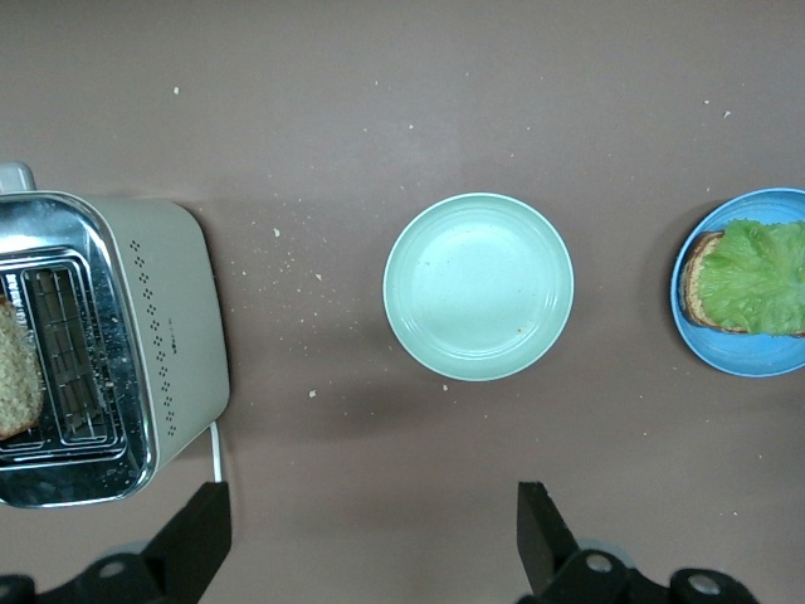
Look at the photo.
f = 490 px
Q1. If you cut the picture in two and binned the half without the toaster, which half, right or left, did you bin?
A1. Right.

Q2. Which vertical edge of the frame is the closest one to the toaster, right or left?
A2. Left.

